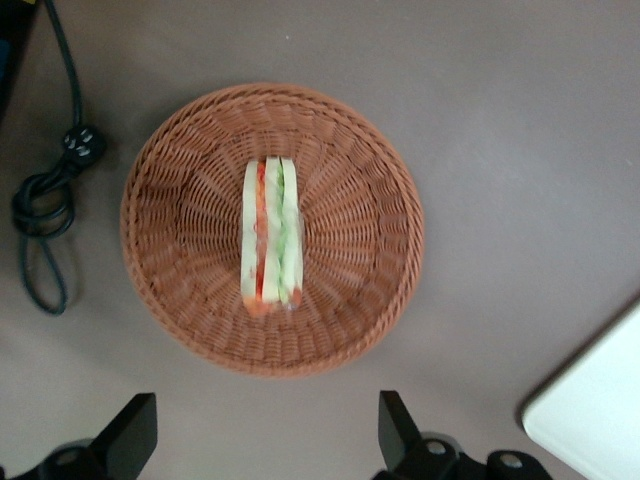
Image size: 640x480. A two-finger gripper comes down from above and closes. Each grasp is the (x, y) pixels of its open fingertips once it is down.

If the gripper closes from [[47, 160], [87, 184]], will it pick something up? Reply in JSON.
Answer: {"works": true}

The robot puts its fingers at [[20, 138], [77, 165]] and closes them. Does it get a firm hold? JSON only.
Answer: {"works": false, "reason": "finger_hits_object"}

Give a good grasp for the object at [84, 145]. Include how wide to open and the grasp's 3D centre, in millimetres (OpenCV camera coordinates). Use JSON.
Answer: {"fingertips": [[37, 160], [85, 190]], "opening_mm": 56, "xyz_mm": [-276, -73, 408]}

